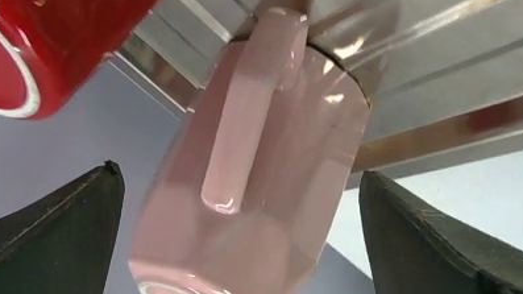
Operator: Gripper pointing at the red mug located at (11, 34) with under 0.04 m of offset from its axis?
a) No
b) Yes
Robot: a
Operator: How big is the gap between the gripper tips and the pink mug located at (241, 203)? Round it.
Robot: 0.03 m
